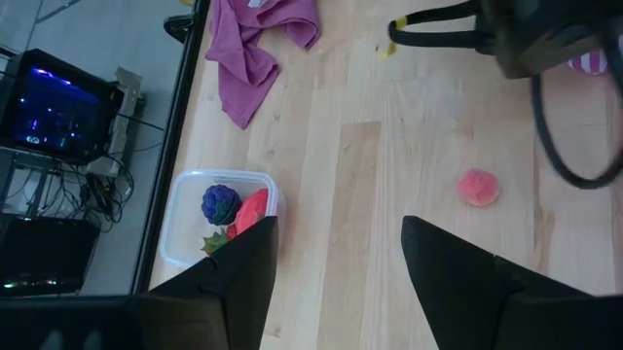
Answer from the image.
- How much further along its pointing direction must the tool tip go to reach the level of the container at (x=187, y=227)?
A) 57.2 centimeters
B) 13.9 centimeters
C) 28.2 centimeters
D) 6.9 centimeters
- C
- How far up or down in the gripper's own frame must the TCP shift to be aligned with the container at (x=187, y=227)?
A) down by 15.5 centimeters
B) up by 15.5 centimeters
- A
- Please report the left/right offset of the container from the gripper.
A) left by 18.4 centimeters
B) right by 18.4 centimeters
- A
